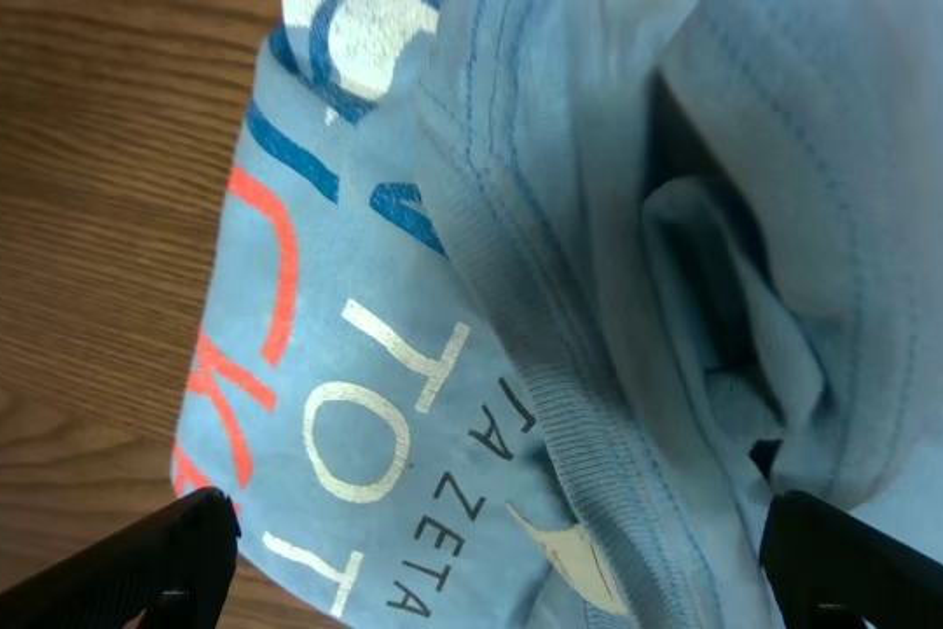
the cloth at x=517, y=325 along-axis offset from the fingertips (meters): 0.029
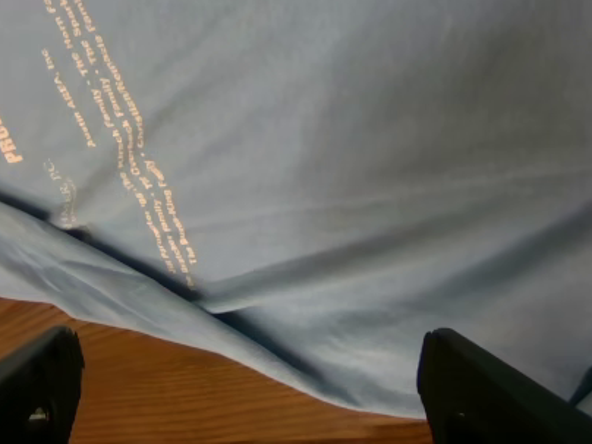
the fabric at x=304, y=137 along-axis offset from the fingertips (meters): 0.135
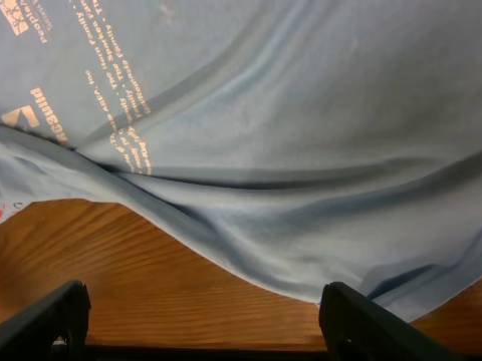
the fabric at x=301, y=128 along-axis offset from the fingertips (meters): 0.124
